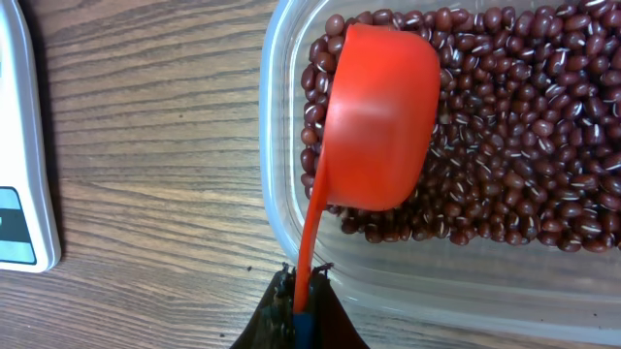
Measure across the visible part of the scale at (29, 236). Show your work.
Actual size: about 15.5 cm
Edges: (30, 39), (30, 271)
Apparent size = 271 - 39 = 232 px
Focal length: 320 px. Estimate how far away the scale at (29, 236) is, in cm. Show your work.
Depth = focal length * actual size / apparent size = 320 * 15.5 / 232 = 21.4 cm
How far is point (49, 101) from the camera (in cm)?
21.3
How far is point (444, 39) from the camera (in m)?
0.12
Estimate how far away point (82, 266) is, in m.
0.22
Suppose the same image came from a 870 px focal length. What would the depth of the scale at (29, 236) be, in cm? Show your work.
Depth = focal length * actual size / apparent size = 870 * 15.5 / 232 = 58.1 cm
